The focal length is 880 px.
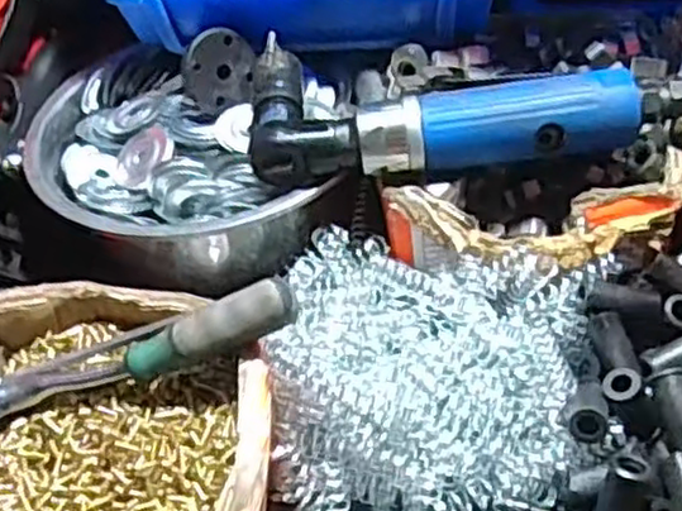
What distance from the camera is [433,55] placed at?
0.47 meters

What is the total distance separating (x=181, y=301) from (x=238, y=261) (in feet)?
0.30

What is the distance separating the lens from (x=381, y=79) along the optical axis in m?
0.48

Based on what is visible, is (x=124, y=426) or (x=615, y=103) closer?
(x=124, y=426)

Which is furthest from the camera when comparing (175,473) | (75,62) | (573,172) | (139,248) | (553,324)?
(75,62)

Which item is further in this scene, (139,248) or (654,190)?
(139,248)

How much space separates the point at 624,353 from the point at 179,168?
232mm

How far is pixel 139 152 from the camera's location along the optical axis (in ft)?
1.54

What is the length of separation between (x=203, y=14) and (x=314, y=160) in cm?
12.1

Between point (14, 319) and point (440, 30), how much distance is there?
254mm

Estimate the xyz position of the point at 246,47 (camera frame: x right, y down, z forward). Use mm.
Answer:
(-51, -111, 475)

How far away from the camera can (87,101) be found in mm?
508

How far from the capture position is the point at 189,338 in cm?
34.0

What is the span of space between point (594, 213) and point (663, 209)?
30 millimetres

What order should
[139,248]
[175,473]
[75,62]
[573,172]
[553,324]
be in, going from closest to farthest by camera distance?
[175,473], [553,324], [573,172], [139,248], [75,62]

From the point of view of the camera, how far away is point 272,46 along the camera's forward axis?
17.94 inches

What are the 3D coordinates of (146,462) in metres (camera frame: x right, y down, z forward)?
(-0.075, 0.079, 0.338)

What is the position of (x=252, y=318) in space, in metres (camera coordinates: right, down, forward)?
(-0.034, 0.024, 0.339)

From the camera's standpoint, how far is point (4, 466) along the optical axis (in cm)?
33.9

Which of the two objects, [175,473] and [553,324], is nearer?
[175,473]

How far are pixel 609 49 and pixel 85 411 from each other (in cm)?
30.5

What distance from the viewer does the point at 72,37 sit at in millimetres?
548

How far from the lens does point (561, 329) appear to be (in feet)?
1.23
